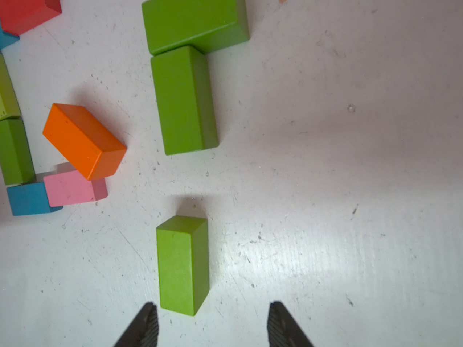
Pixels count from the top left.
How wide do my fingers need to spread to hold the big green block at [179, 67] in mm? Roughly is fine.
37 mm
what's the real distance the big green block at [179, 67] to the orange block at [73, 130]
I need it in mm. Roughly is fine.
103 mm
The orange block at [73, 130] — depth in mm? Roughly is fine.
193 mm
